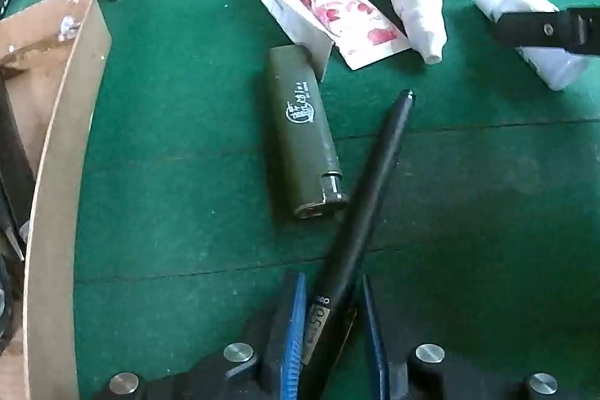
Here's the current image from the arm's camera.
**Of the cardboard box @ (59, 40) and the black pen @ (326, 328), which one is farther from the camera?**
the cardboard box

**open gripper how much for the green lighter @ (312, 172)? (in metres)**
about 0.019 m

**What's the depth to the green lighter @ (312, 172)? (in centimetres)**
about 13.3 cm

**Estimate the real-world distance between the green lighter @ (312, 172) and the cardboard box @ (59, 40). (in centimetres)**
about 16.7 cm

